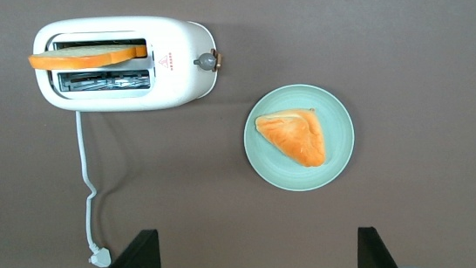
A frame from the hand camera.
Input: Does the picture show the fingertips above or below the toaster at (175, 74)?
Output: below
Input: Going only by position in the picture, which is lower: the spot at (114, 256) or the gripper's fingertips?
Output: the spot at (114, 256)
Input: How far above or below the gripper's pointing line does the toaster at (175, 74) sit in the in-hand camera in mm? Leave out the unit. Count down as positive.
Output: -63
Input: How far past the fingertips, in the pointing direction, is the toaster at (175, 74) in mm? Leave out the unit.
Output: 308
